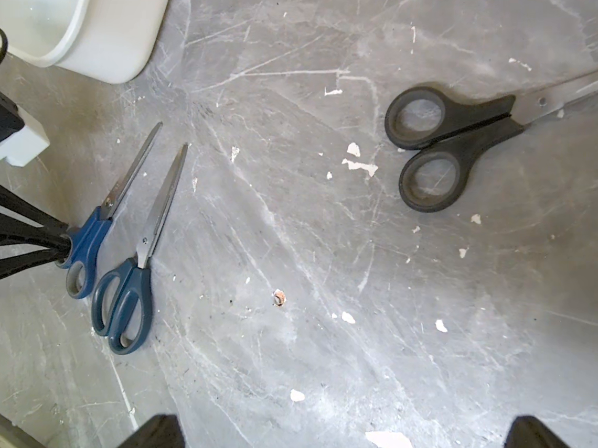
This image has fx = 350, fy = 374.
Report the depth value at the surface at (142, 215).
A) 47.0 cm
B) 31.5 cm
B
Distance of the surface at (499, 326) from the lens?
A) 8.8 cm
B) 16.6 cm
B
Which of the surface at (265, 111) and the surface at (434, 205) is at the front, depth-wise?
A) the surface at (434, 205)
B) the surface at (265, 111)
A
